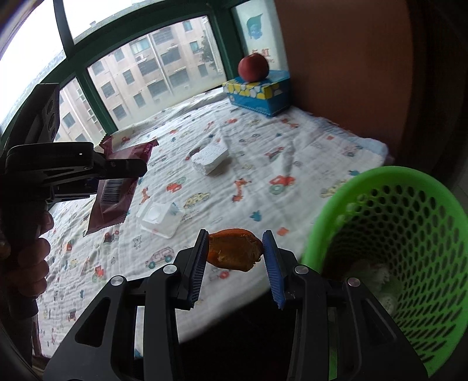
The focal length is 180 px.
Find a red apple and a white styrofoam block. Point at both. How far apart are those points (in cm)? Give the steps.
Red apple: at (252, 68), depth ≈ 39.7 cm
White styrofoam block: at (215, 152), depth ≈ 34.6 cm
Gap across the image ≈ 26.2 cm
Depth gap = 39.7 - 34.6 = 5.1 cm
Distance = √(gap across the image² + depth gap²) = √(26.2² + 5.1²) = 26.7 cm
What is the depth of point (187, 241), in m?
0.25
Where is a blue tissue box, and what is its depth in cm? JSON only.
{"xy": [267, 97], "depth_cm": 39.3}
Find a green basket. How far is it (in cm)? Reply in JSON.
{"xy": [382, 201], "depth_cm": 19.3}
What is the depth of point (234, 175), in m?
0.32
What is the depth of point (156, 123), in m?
0.65
